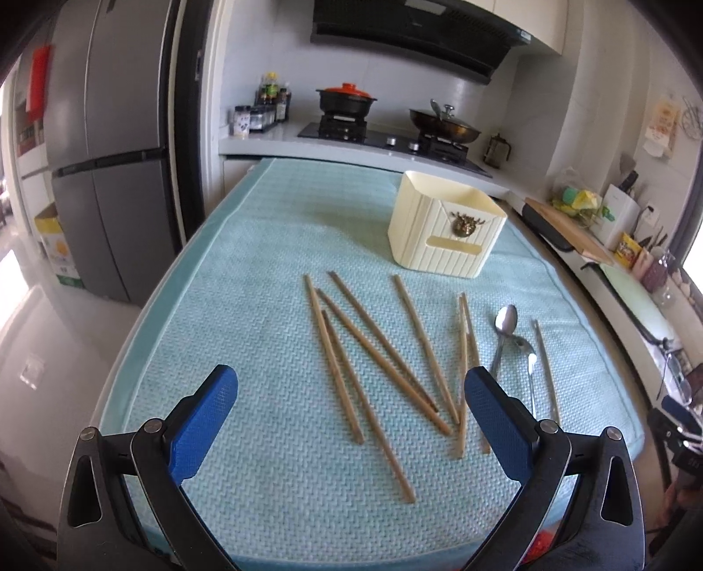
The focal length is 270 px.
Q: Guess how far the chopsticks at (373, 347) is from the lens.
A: 297 mm.
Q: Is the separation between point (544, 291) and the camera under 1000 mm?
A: Yes.
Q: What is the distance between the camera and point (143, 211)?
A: 777 mm.
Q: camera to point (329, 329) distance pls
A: 310 mm.
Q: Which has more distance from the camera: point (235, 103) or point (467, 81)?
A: Point (467, 81).
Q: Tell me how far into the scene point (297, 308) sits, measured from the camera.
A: 325 mm.
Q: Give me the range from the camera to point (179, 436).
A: 61 mm.
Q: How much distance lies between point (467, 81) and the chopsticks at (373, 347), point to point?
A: 1467 mm.
